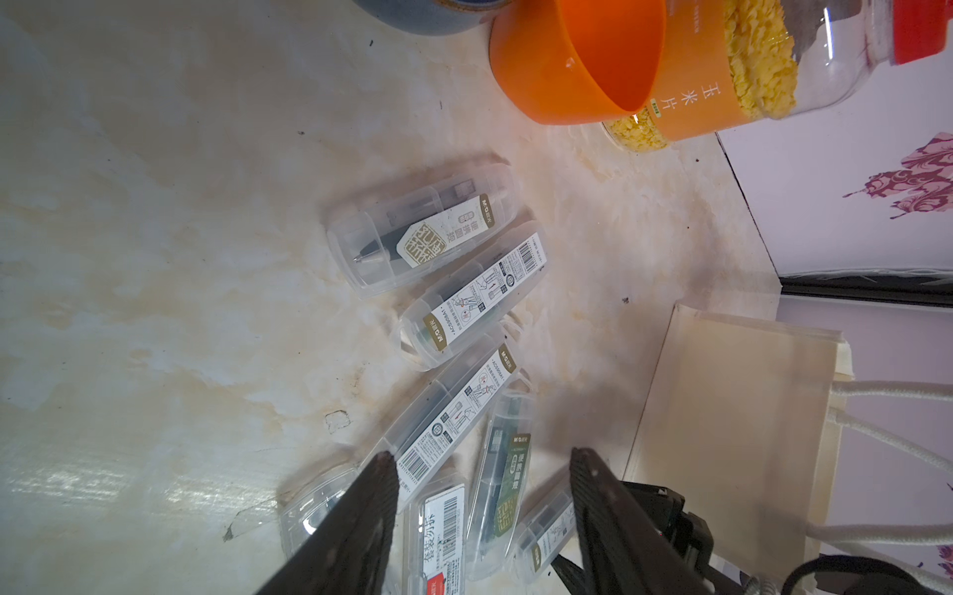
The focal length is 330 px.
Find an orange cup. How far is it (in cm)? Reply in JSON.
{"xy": [574, 52], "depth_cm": 18.2}
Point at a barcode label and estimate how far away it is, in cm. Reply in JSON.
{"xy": [524, 249], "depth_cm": 24.7}
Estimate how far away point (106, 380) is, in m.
0.14
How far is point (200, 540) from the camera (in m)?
0.16
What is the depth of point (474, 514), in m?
0.26
